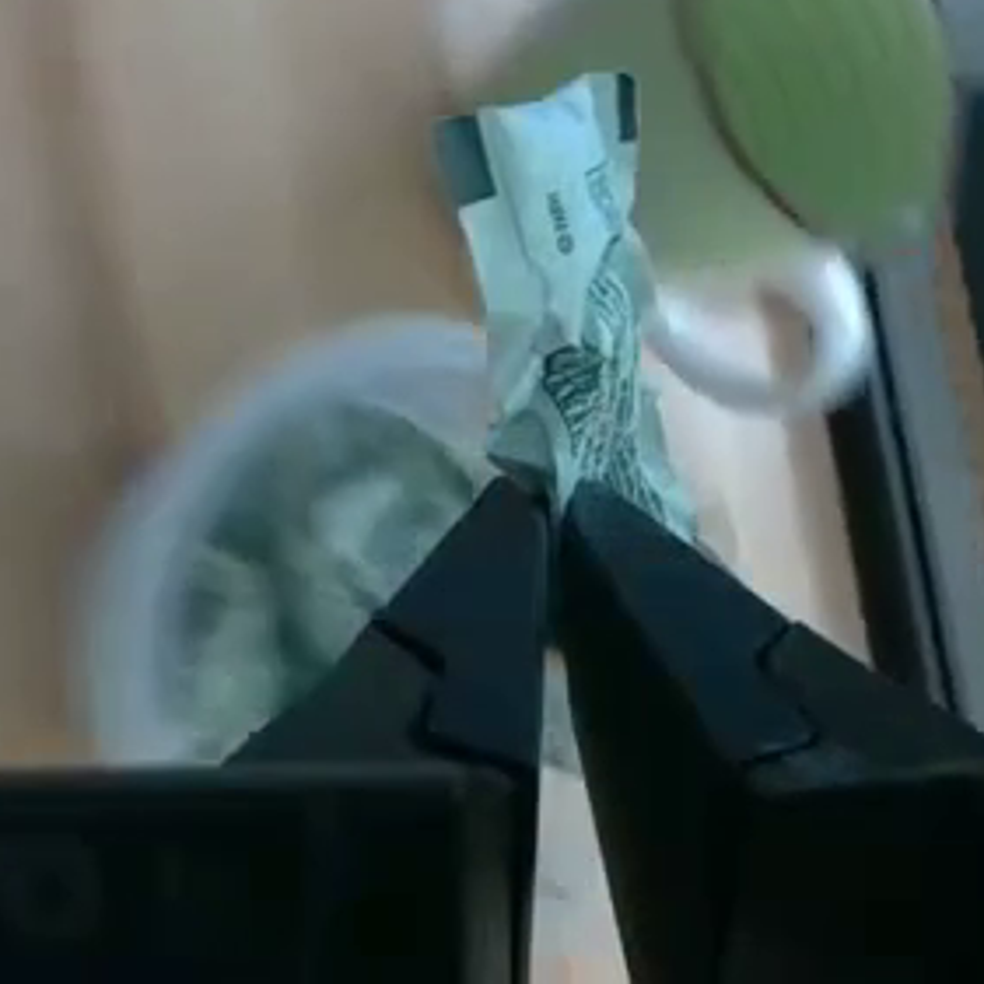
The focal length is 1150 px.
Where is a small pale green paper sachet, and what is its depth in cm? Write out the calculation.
Pixel: (537, 159)
Edge pixels: (533, 104), (586, 482)
Size in the image = sqrt((586 - 533)^2 + (482 - 104)^2) = 382 px
Real size ≈ 3.6 cm
Distance = focal length * real size / size in the image = 1150 * 3.6 / 382 = 10.8 cm
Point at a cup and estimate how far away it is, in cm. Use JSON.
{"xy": [758, 5], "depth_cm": 24.5}
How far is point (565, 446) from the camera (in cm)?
10.4
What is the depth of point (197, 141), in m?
0.265
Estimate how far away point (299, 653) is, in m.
0.180
